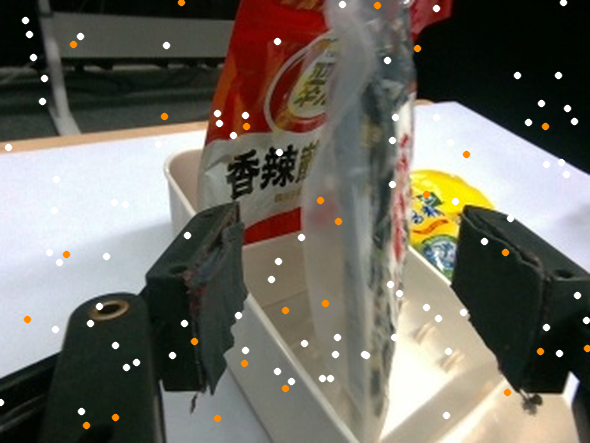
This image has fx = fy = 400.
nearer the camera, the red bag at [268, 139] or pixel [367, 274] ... pixel [367, 274]
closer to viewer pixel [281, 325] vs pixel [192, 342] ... pixel [192, 342]
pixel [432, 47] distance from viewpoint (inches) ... 45.7
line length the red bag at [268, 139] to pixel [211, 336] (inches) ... 6.2
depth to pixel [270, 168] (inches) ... 9.2
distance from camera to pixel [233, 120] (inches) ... 7.4
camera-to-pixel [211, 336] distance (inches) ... 3.1
